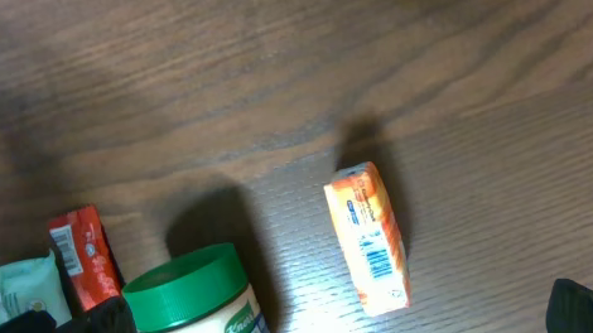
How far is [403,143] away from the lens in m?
0.248

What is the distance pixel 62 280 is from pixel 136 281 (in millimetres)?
83

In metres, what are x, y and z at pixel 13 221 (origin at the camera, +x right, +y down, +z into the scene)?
(-0.192, 0.038, 0.293)

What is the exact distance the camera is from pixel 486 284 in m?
0.249

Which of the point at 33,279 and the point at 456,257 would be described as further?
the point at 33,279

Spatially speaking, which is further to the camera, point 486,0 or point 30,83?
point 30,83

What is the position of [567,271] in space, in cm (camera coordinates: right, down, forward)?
(17.0, 6.6, 24.1)

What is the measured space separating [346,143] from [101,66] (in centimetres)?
16.4

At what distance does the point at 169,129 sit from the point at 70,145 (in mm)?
69

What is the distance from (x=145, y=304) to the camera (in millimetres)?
217

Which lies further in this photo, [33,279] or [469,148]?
[33,279]

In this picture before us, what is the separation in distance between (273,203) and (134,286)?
0.092 meters

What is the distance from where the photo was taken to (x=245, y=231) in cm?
26.9

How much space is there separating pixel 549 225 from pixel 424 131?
3.83 inches

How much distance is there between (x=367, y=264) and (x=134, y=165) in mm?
166

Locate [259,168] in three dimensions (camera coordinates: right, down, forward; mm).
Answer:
(-23, 1, 263)

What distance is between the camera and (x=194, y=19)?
0.260m

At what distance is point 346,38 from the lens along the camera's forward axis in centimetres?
24.7

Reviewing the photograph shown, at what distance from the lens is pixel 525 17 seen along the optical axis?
23.0cm

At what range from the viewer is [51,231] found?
28.2 cm

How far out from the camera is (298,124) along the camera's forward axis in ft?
0.843
